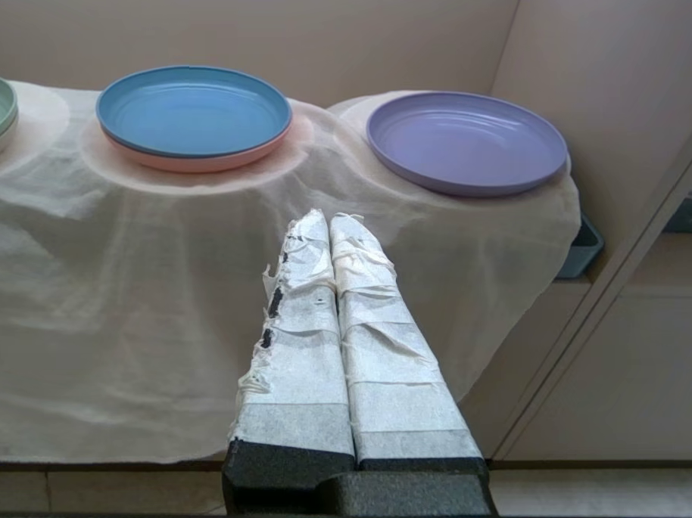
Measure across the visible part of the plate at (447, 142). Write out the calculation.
Real span: about 19.6 cm
Opposite edges: (365, 134), (569, 156)
Apparent span = sqrt((569 - 365)^2 + (156 - 134)^2) = 205 px
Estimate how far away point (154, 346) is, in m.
0.45
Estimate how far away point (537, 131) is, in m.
0.52
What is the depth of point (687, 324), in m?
0.53
